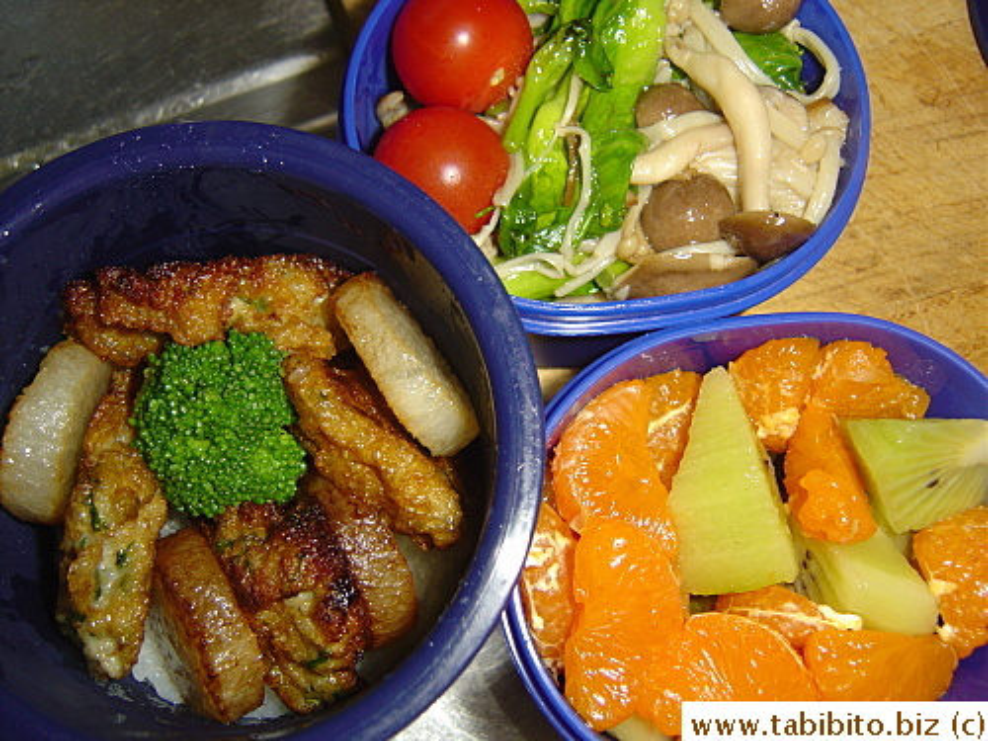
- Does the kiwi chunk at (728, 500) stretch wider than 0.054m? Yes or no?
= No
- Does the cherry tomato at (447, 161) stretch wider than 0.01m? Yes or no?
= Yes
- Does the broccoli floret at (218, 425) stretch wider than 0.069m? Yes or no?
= No
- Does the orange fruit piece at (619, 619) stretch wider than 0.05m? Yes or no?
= No
